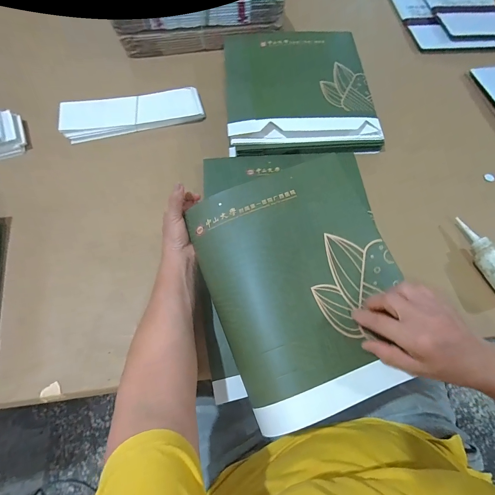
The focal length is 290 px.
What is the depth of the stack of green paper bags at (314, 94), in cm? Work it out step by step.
Opposite edges: (225, 98), (372, 98)
Actual size ≈ 34.6 cm
Size in the image = 372 − 225 = 147 px
Depth = focal length × actual size ÷ size in the image = 290 × 34.6 ÷ 147 = 68.3 cm
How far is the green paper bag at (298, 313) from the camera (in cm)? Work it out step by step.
Opposite edges: (291, 155), (291, 433)
Actual size ≈ 37.9 cm
Size in the image = 433 − 155 = 278 px
Depth = focal length × actual size ÷ size in the image = 290 × 37.9 ÷ 278 = 39.5 cm
